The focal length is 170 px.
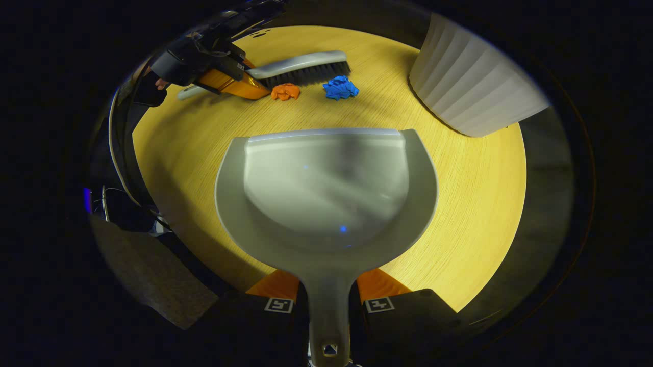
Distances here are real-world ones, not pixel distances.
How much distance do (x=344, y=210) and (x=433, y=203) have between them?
0.293 ft

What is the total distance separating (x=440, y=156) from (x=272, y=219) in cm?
23.1

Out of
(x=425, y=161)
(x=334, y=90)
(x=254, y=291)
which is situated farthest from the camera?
(x=334, y=90)

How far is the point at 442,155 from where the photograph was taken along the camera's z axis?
182 mm

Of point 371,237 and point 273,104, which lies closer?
point 371,237

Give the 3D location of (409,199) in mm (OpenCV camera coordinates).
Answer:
(86, 14, 156)

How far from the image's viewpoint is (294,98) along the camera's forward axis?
204 millimetres

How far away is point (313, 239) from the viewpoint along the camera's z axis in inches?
6.13

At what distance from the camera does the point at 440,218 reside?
16.9cm

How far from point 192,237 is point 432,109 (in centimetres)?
43.1

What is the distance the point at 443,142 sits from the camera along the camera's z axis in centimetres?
18.5

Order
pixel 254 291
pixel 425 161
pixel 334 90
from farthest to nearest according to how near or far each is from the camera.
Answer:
pixel 334 90 > pixel 425 161 > pixel 254 291

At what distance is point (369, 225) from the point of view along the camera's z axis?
0.157 metres

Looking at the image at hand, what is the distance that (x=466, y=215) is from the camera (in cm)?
16.5

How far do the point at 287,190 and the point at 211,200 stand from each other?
122mm

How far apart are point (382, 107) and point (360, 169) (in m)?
0.120

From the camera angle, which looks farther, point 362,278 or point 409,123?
point 409,123

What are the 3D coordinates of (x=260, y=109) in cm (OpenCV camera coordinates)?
(-10.0, -13.3, 20.5)

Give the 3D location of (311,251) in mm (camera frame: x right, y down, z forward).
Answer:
(-15, 68, 143)

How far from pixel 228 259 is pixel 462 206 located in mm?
332

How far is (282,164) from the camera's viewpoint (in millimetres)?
178

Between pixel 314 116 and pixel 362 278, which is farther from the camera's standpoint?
pixel 314 116

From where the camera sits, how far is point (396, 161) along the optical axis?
0.172 meters
